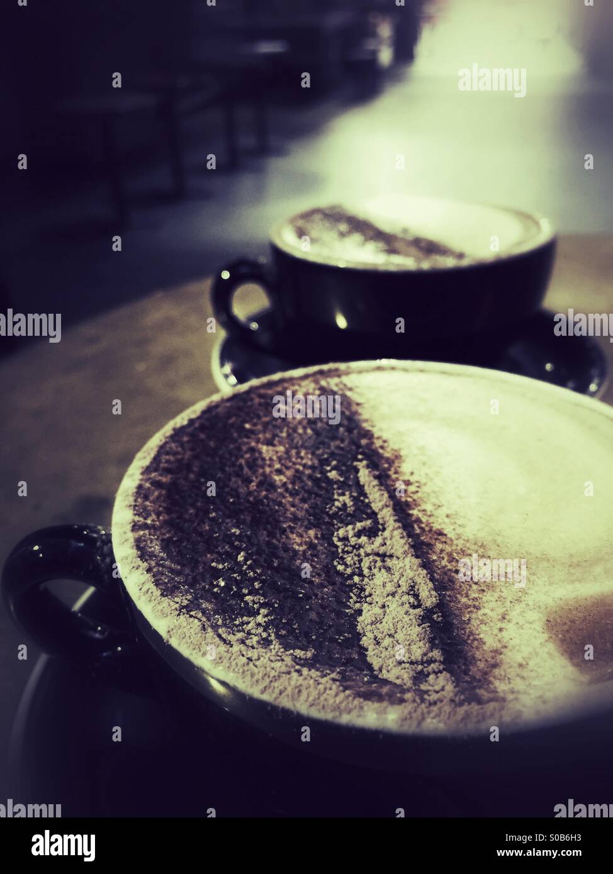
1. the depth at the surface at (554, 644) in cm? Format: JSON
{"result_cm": 24.6}
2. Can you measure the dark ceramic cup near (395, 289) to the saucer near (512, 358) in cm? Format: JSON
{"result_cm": 8.3}
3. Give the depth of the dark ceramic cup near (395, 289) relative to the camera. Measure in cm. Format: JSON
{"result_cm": 36.0}
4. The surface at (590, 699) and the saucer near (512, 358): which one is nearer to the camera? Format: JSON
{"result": "surface at (590, 699)"}
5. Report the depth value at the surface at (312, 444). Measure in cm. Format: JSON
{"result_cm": 29.8}
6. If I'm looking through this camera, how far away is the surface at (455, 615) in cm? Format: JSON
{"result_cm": 25.3}
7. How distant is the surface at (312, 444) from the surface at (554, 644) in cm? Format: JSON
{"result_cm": 9.2}
